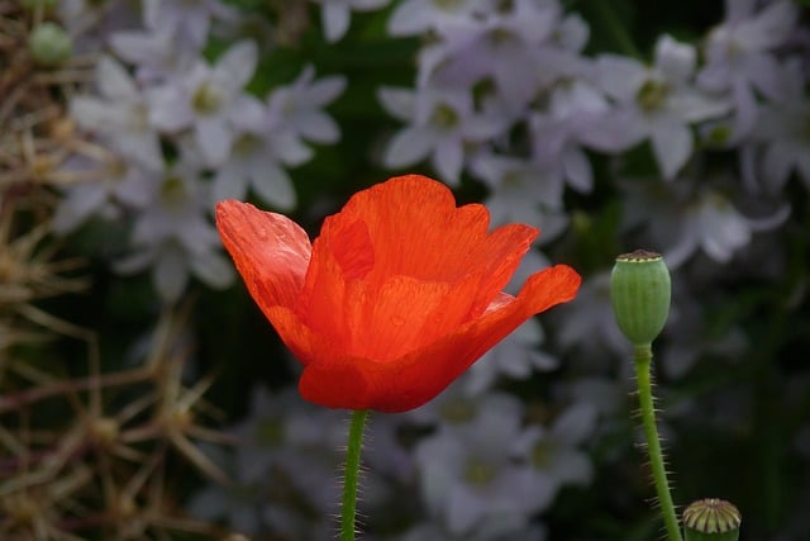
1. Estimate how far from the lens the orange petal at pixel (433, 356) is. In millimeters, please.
About 434 mm.
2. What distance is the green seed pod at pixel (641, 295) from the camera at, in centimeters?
About 45 cm.
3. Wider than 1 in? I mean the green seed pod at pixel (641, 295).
No.
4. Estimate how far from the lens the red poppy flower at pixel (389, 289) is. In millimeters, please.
About 455 mm.
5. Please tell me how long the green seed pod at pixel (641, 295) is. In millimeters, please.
About 19 mm.
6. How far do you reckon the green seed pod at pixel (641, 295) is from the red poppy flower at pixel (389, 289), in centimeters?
About 5 cm.
